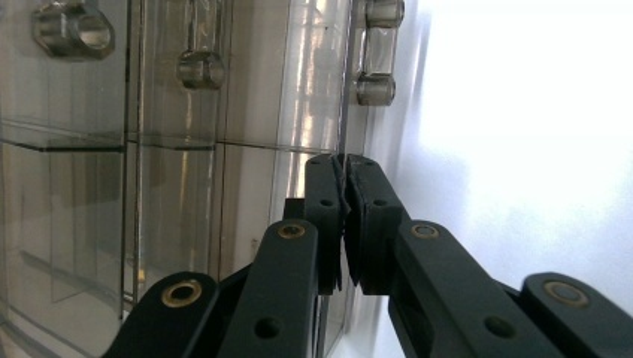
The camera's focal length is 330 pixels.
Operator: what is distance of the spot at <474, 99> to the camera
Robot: About 11.2 centimetres
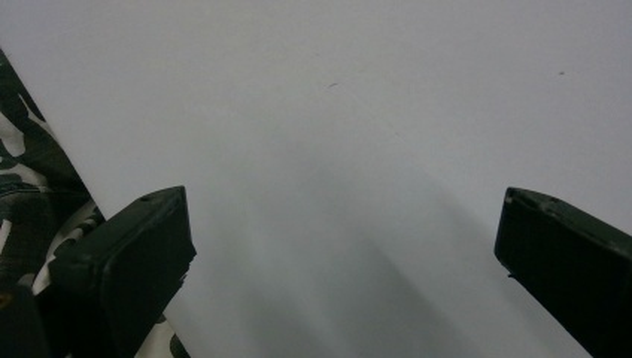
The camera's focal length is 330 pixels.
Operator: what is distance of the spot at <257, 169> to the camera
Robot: About 14.5 centimetres
